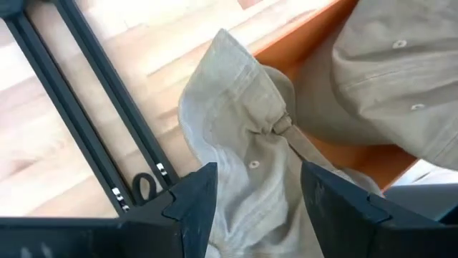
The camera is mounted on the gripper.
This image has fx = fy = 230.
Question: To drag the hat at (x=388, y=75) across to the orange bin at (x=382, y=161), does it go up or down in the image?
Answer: down

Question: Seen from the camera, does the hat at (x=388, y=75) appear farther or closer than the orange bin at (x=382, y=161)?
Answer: closer

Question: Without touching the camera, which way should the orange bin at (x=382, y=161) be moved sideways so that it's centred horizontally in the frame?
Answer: left

